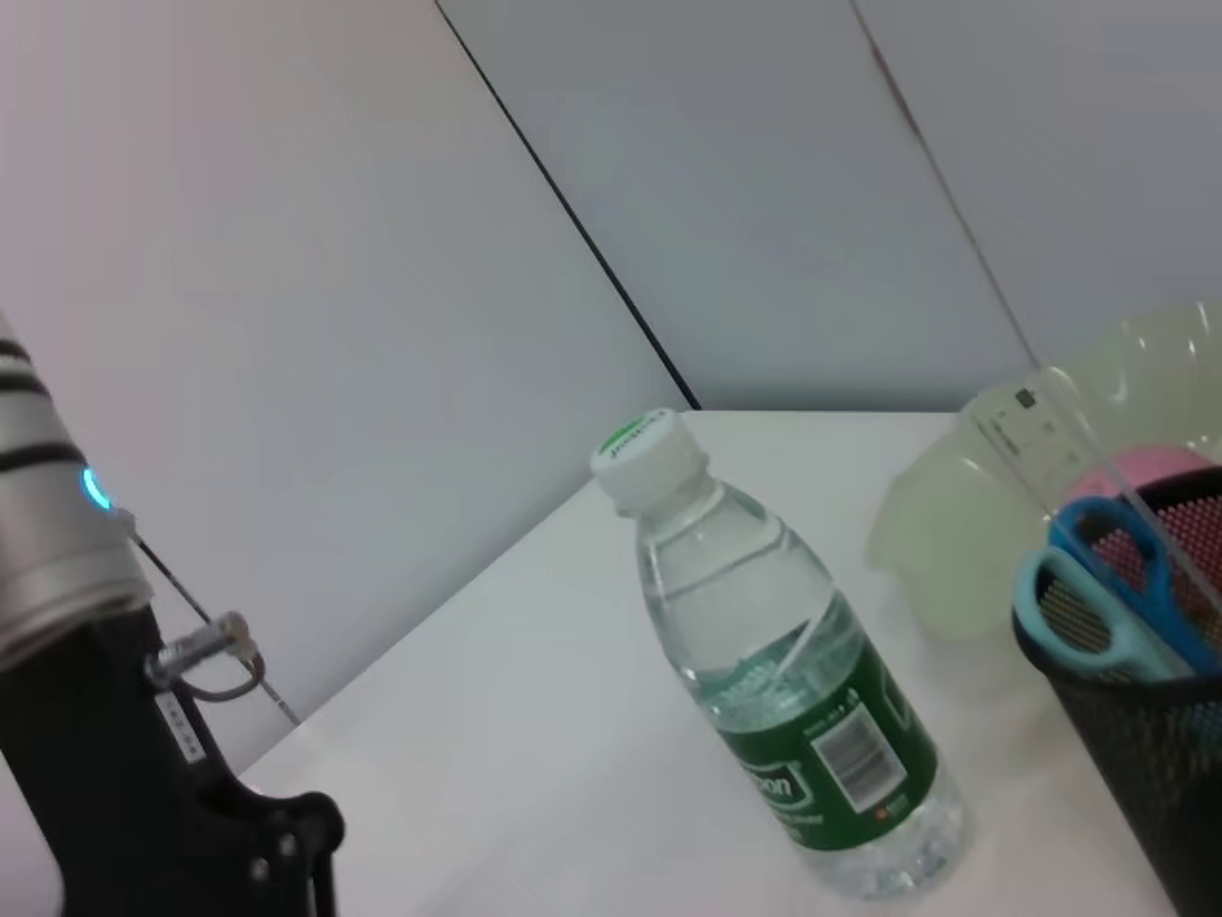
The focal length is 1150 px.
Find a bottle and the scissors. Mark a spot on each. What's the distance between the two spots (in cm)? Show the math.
Bottle: at (783, 703), depth: about 35.6 cm
Scissors: at (1108, 583), depth: about 30.0 cm
Gap across the image: about 8.7 cm
Depth gap = 35.6 - 30.0 = 5.6 cm
Total distance = sqrt(gap across the image^2 + depth gap^2) = sqrt(8.7^2 + 5.6^2) = 10.3 cm
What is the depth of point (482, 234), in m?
0.879
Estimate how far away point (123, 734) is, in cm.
34.2
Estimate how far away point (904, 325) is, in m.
0.676
